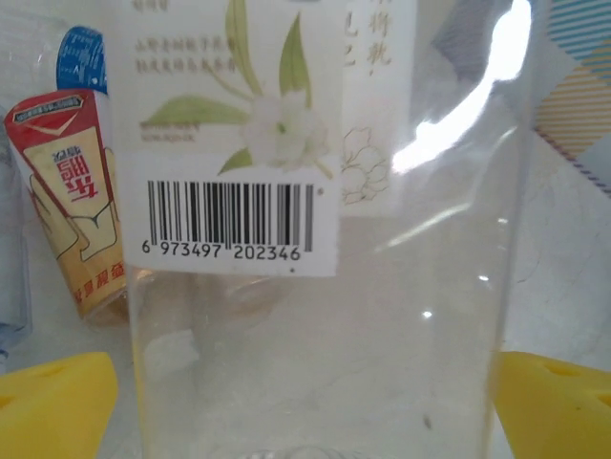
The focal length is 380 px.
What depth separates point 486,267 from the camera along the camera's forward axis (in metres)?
0.345

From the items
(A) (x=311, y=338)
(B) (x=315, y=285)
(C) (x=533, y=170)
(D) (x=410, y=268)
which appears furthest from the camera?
(C) (x=533, y=170)

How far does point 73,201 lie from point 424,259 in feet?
0.877

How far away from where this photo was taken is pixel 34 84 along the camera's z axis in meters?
0.273

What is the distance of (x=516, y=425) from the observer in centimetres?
8.5

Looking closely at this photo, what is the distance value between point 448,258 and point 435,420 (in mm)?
138

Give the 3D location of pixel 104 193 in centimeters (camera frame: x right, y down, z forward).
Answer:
(-10.7, -2.0, 20.4)

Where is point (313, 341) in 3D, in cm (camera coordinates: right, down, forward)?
(1.0, 7.8, 26.3)

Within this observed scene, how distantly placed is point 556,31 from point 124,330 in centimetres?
58.3

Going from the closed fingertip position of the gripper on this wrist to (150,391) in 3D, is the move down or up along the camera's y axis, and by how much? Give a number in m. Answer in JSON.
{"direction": "down", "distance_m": 0.059}

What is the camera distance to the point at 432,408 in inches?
10.31

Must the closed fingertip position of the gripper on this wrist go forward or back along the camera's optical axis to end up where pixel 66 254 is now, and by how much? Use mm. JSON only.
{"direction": "forward", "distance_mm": 100}

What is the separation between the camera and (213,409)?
22.3 cm

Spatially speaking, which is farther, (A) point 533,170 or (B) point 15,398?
(A) point 533,170

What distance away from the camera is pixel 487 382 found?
28.5cm

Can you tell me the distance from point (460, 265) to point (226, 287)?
0.689ft

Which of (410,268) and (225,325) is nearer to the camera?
(225,325)

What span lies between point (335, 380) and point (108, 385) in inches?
7.40

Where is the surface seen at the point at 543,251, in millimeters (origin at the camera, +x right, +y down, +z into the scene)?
(248, 22, 378)

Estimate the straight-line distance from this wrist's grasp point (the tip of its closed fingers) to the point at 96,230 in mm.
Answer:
151

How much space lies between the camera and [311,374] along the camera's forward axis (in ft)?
0.822

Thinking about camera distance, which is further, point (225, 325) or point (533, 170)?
point (533, 170)

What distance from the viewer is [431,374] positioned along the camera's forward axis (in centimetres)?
27.5

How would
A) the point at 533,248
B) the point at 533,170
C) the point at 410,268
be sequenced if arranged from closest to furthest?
the point at 410,268 → the point at 533,248 → the point at 533,170

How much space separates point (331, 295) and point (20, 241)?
8.43 inches

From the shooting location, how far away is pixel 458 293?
32.1 cm

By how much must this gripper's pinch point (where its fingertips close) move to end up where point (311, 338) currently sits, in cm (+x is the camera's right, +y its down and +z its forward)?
(0.7, 4.1, 17.0)
